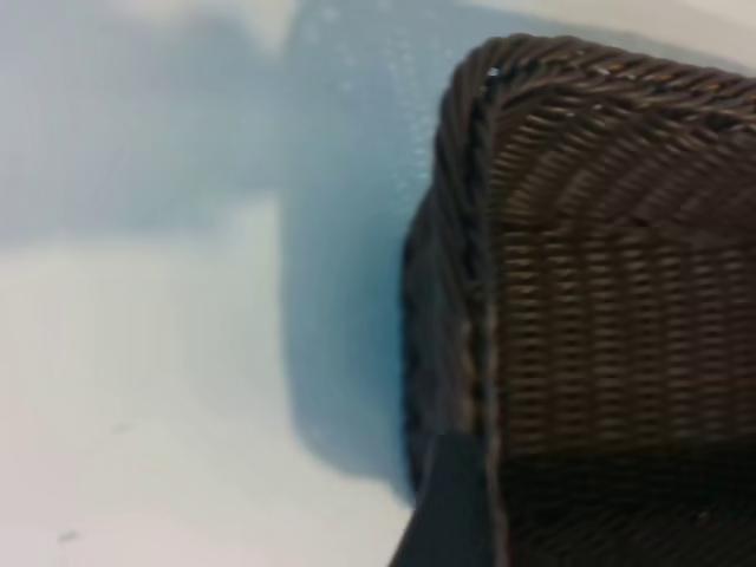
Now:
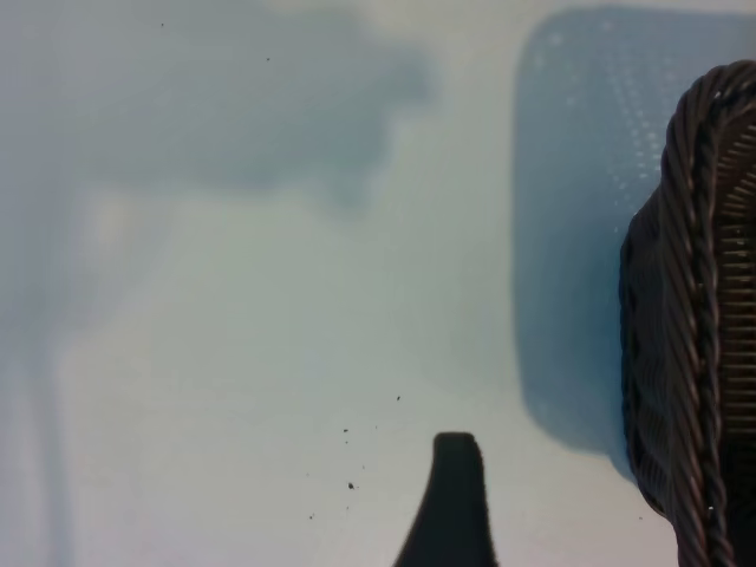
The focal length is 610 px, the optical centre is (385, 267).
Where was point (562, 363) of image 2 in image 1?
[344, 374]
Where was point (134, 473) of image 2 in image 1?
out of view
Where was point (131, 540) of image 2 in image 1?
out of view
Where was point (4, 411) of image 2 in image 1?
out of view
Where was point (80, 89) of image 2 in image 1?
out of view
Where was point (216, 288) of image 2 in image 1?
out of view
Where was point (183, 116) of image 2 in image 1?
out of view
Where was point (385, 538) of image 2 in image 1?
out of view
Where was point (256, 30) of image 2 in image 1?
out of view
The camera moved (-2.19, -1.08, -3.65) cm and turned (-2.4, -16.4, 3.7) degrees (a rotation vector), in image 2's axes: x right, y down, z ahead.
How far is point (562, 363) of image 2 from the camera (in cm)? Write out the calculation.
Same point in image 1: (344, 374)
Lens distortion: small
Without the rotation = (344, 374) rotated by (2.4, 16.4, -3.7) degrees = (527, 347)
Parallax in x = 527 - 562 = -35 px
Pixels from centre = 527 - 385 = 142 px
Depth = (focal length * move right - pixels from centre * move ahead) / parallax = (610 * (-2.19) - 142 * (-3.65)) / (-35) = (-1335.9 - (-518.3)) / (-35) = -817.6 / (-35) = 23.4 cm
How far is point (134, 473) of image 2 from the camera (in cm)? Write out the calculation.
Same point in image 1: out of view, so can't triangulate
Depth: about 20.7 cm
